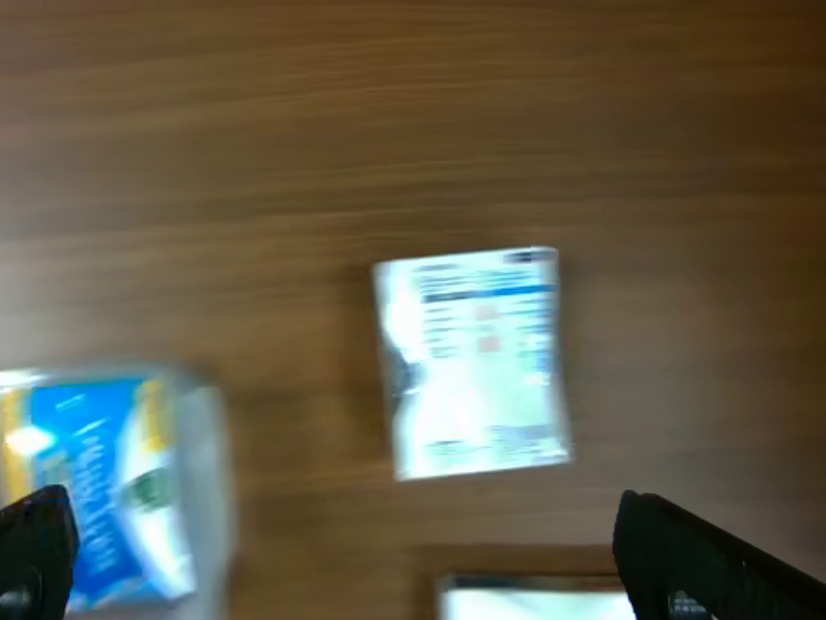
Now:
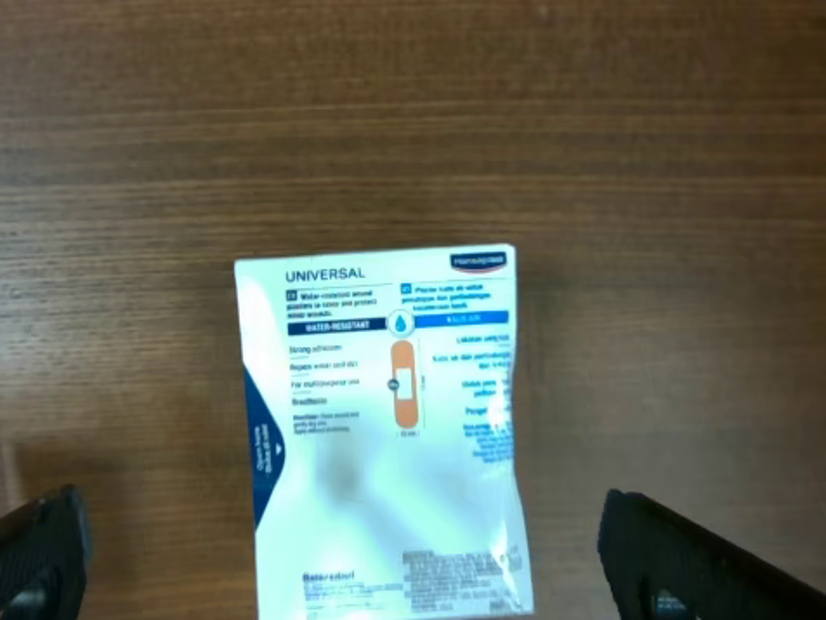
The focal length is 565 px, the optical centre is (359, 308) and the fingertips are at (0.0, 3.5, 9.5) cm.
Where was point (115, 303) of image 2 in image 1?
[291, 290]
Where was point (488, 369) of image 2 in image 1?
[535, 318]
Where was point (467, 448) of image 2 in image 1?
[526, 365]
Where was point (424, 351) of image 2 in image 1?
[497, 309]
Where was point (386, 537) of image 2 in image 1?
[477, 418]
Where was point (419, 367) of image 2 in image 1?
[495, 318]
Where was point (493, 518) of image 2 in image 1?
[540, 406]
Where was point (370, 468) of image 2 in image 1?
[468, 377]
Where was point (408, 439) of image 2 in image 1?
[490, 359]
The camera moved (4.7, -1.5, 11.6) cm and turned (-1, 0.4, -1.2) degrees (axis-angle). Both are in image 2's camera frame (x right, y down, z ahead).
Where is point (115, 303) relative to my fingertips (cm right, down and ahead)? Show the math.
Same point in image 1: (291, 290)
Lens distortion: small
With the camera's turn undone = (291, 290) rotated by (1, -0.4, 1.2) degrees = (287, 279)
Parallax in x = 287 - 115 = 172 px
Pixels from centre = 287 - 359 = -72 px
Depth = (focal length * move right - pixels from centre * move ahead) / parallax = (565 * 4.7 - (-72) * 11.6) / 172 = (2655.5 - (-835.2)) / 172 = 3490.7 / 172 = 20.3 cm
Right of the camera = (x - centre x) * depth / focal length = (115 - 359) * 20.3 / 565 = -8.8 cm
Down from the camera = (y - centre y) * depth / focal length = (303 - 308) * 20.3 / 565 = -0.2 cm
From the fingertips = (right, down, depth) - fingertips = (-8.8, -0.2, 20.3) - (0.0, 3.5, 9.5) = (-8.8, -3.7, 10.8) cm
Is that point where the fingertips would close? no
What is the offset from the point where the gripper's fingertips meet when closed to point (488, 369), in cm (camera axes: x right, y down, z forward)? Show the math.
Same point in image 1: (535, 318)
Lens distortion: small
With the camera's turn undone = (535, 318) rotated by (1, -0.4, 1.2) degrees = (531, 312)
Parallax in y = 312 - 369 = -57 px
Pixels from centre = 312 - 308 = 4 px
Depth = (focal length * move down - pixels from centre * move ahead) / parallax = (565 * (-1.5) - 4 * 11.6) / (-57) = (-847.5 - 46.4) / (-57) = -893.9 / (-57) = 15.7 cm
Right of the camera = (x - centre x) * depth / focal length = (488 - 359) * 15.7 / 565 = 3.6 cm
Down from the camera = (y - centre y) * depth / focal length = (369 - 308) * 15.7 / 565 = 1.7 cm
From the fingertips = (right, down, depth) - fingertips = (3.6, 1.7, 15.7) - (0.0, 3.5, 9.5) = (3.6, -1.8, 6.2) cm
Is that point where the fingertips would close? no
